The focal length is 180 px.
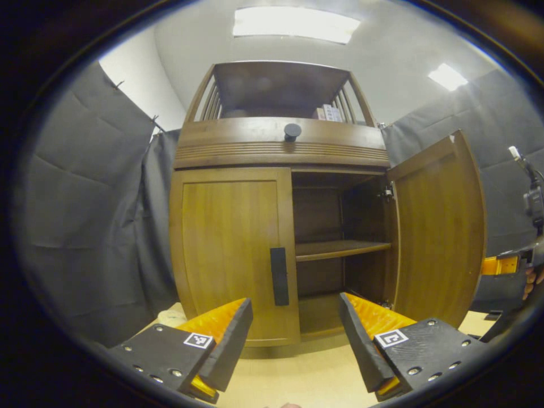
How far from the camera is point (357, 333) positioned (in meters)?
0.065

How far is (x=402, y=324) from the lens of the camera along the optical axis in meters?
0.059

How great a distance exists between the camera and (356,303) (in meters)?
0.104

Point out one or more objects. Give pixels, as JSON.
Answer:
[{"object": "round knob", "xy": [292, 131]}, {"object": "shoe cabinet", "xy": [278, 153]}]

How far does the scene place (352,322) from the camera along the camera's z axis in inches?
3.12
